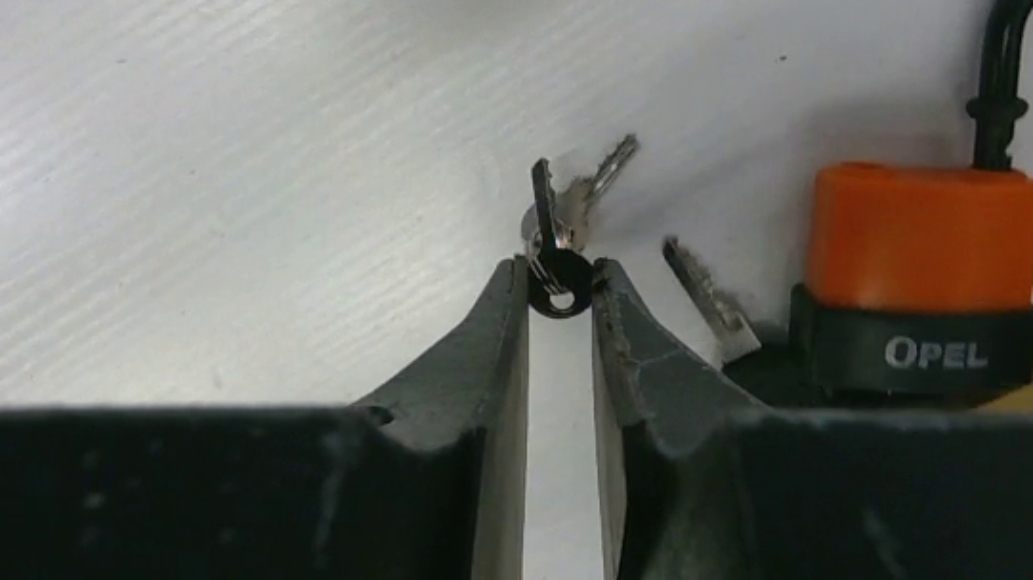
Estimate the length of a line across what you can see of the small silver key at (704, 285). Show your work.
True size ≈ 2.8 cm
Edges: (683, 245), (743, 355)
Apparent size = sqrt((743 - 683)^2 + (355 - 245)^2) = 125 px
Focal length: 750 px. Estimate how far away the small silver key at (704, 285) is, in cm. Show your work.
Depth = focal length * true size / apparent size = 750 * 2.8 / 125 = 16.8 cm
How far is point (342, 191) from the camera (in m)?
0.159
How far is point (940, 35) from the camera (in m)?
0.147
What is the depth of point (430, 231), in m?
0.161
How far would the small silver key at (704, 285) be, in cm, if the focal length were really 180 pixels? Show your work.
Depth = focal length * true size / apparent size = 180 * 2.8 / 125 = 4.0 cm
